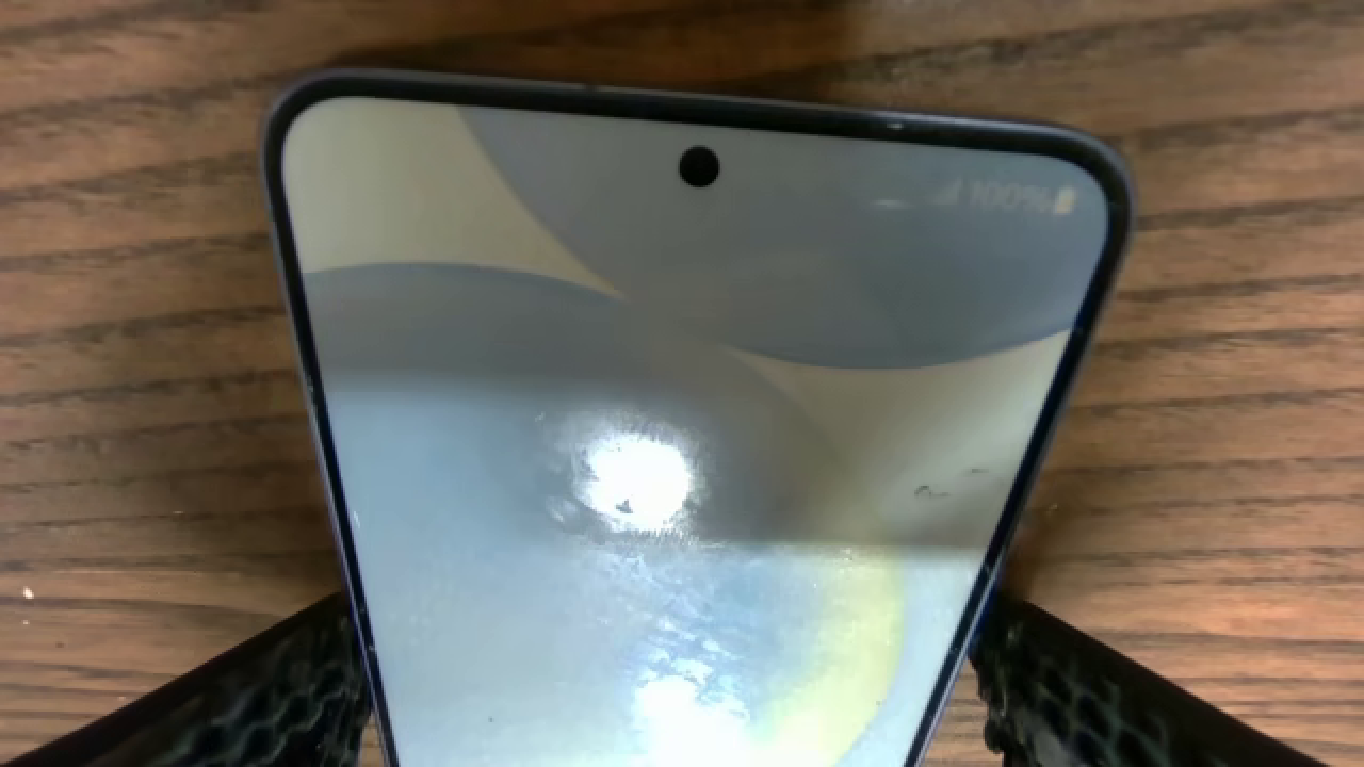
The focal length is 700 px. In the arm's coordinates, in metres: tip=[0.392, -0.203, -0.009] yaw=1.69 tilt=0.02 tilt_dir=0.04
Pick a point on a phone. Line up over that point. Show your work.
Phone: at (693, 320)
Going straight down, the gripper lands at: (676, 630)
Error right in the picture ≈ 0.003 m
Error up in the picture ≈ 0.047 m
Picture right, in the arm's axes = (cos(yaw), sin(yaw)) = (cos(1.69), sin(1.69)) = (-0.119, 0.993)
Picture up, in the arm's axes = (-sin(yaw), cos(yaw)) = (-0.993, -0.119)
Move = error right * picture right + error up * picture up = 0.003 * (-0.119, 0.993) + 0.047 * (-0.993, -0.119) = (-0.047, -0.003) m
New position = tip + move = (0.392, -0.203) + (-0.047, -0.003) = (0.345, -0.206) m
Length of the move = sqrt((-0.047)^2 + (-0.003)^2) = 0.047 m
Already lined up (within 0.02 m)? 0.047 >= 0.02, so no
